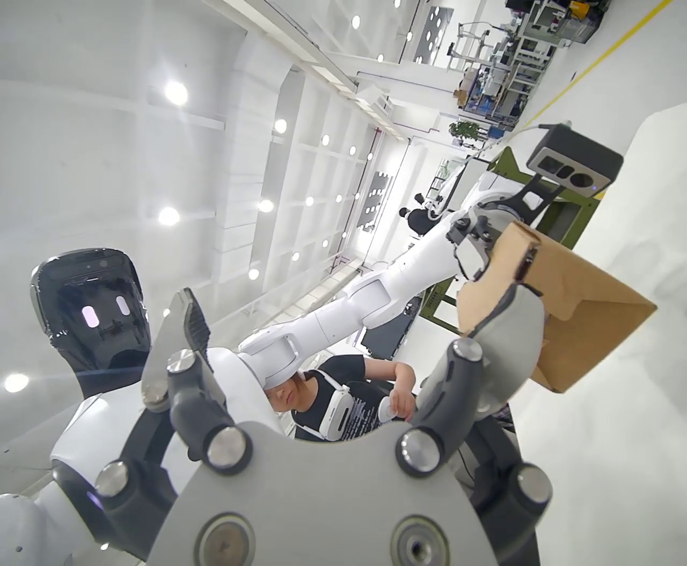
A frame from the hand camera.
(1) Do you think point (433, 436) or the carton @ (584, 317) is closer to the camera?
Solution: Point (433, 436)
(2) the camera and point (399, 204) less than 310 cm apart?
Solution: No
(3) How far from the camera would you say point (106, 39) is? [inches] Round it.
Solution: 89 in
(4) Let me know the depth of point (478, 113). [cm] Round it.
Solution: 467 cm
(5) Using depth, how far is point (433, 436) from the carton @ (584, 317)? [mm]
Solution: 154 mm
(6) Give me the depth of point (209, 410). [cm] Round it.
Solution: 6 cm
